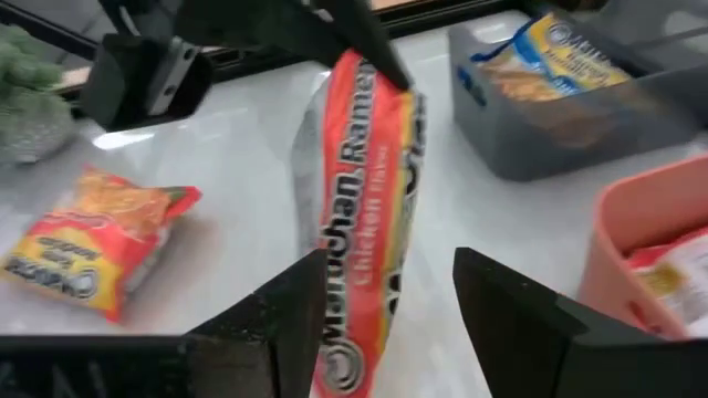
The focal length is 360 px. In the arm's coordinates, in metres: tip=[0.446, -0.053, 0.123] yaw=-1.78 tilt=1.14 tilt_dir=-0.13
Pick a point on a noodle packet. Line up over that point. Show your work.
Noodle packet: at (360, 221)
Going straight down, the gripper lands at: (393, 281)
Offset right in the picture ≈ -0.009 m
Offset up in the picture ≈ 0.013 m
Picture right, in the arm's axes = (cos(yaw), sin(yaw)) = (cos(-1.78), sin(-1.78)) = (-0.208, -0.978)
Picture up, in the arm's axes = (-sin(yaw), cos(yaw)) = (0.978, -0.208)
Move = offset right × picture right + offset up × picture up = -0.009 × (-0.208, -0.978) + 0.013 × (0.978, -0.208) = (0.015, 0.006) m
Target = tip + move = (0.446, -0.053) + (0.015, 0.006) = (0.461, -0.047) m
Distance to move = √(0.015² + 0.006²) = 0.016 m
Lined up already (within 0.02 m)? 0.016 < 0.02, so yes
